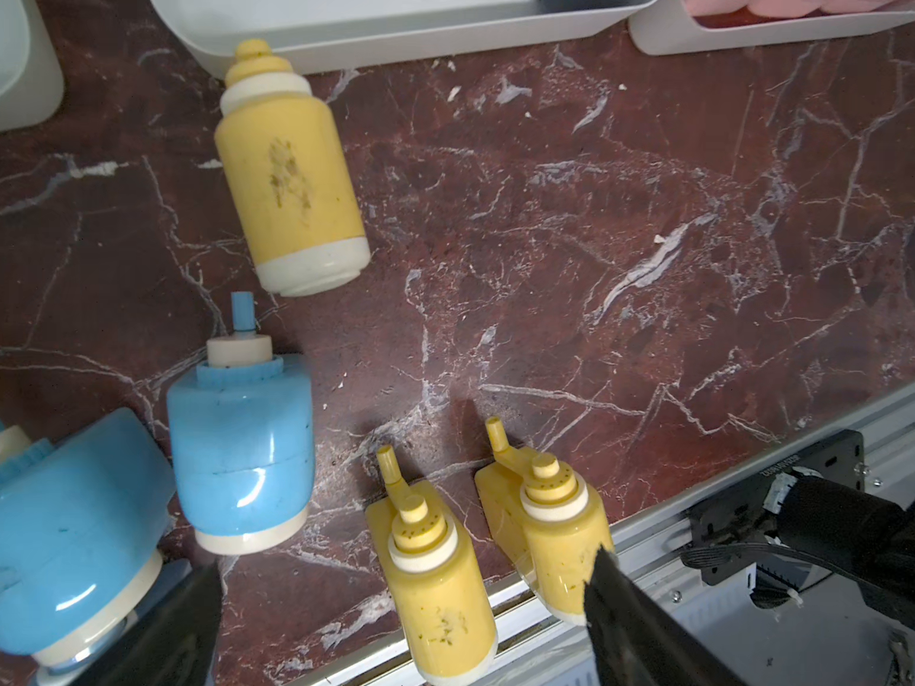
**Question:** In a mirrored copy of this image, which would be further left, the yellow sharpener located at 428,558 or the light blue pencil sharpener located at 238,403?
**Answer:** The yellow sharpener

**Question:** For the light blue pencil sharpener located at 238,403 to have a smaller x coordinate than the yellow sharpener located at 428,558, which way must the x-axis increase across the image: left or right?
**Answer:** Right

